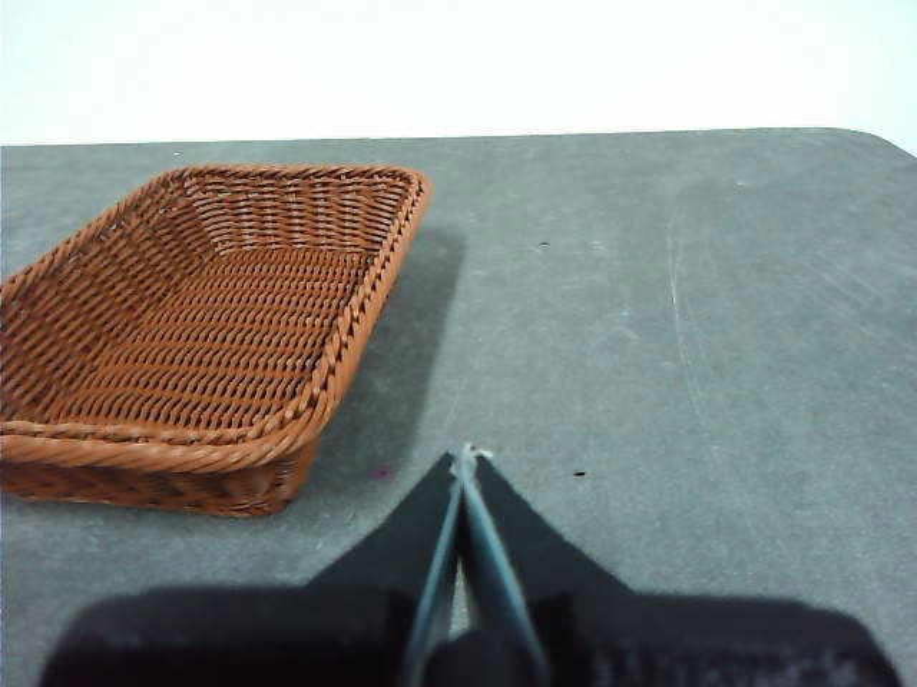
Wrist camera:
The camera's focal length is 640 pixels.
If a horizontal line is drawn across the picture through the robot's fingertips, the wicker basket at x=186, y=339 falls above it.
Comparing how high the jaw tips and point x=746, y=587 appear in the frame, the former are higher.
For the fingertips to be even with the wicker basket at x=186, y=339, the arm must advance 23.0 centimeters.
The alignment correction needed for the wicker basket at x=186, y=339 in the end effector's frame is 16.0 centimeters to the left and 6.0 centimeters down.
